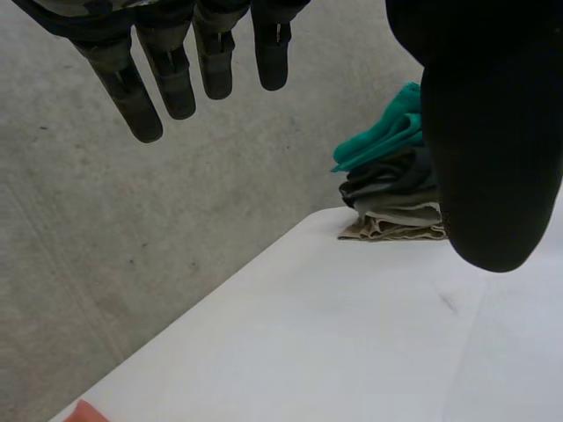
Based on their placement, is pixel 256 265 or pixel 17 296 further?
pixel 256 265

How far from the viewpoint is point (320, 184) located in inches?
43.68

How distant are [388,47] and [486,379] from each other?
5.156 ft

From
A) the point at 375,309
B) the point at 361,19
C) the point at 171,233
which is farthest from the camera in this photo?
the point at 361,19

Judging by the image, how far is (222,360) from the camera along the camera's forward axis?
0.51 m

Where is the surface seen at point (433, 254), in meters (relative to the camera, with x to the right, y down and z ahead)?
(0.245, 0.066, 0.558)

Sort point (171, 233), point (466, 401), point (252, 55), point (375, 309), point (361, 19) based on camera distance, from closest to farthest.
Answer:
point (466, 401), point (375, 309), point (171, 233), point (252, 55), point (361, 19)

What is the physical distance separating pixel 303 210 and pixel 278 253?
0.24 meters

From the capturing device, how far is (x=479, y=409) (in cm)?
29.6

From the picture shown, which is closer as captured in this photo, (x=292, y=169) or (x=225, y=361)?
(x=225, y=361)

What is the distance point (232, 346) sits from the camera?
531 millimetres

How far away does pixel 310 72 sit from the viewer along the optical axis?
1.13 metres

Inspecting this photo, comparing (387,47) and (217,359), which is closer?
(217,359)

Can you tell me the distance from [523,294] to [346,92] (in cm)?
102.2

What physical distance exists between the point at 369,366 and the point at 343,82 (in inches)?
43.35

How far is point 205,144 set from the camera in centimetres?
80.8

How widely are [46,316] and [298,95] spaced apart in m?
0.86

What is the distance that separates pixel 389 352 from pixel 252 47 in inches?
33.67

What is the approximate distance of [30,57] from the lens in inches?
22.55

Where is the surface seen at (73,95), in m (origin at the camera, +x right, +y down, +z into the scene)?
(-0.375, -0.213, 0.614)

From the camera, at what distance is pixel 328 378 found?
395 millimetres

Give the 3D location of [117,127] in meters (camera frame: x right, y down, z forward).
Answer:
(-0.319, -0.169, 0.665)

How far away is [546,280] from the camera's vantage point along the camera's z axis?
40.9 centimetres
